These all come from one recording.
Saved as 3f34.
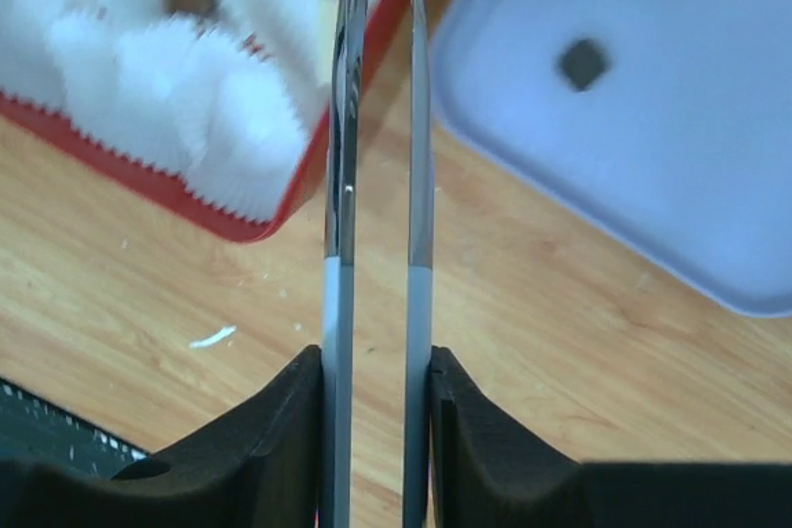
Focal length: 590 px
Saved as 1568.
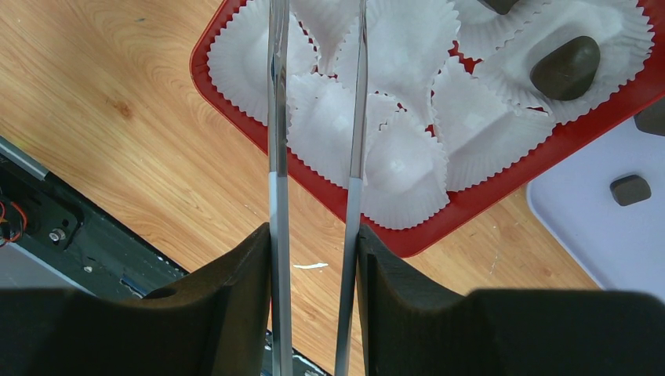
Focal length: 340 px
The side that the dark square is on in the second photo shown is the right.
